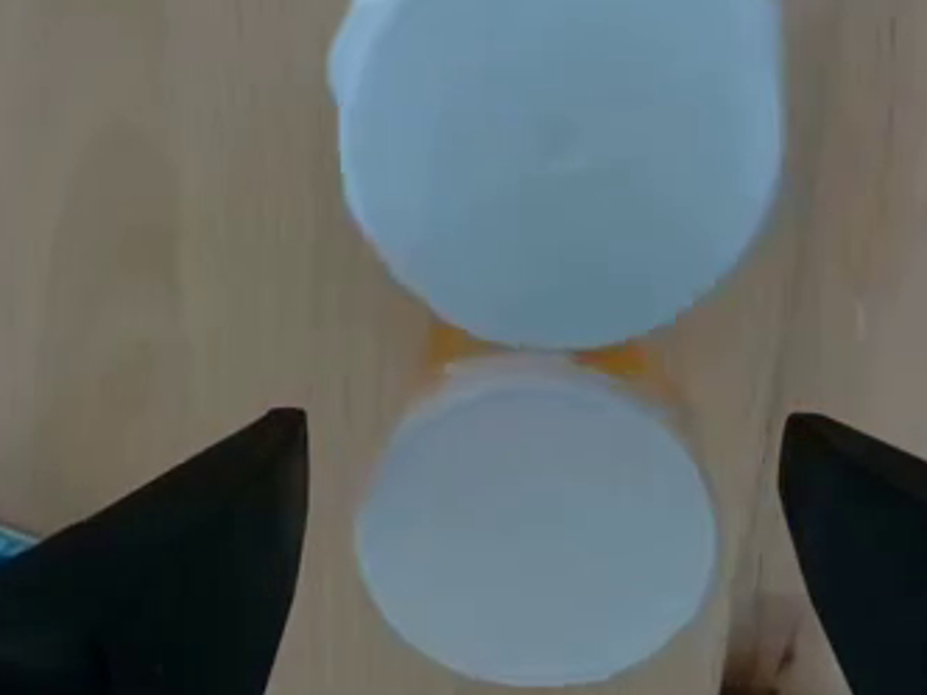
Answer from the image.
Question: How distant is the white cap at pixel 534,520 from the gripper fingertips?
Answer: The white cap at pixel 534,520 is 8 mm away.

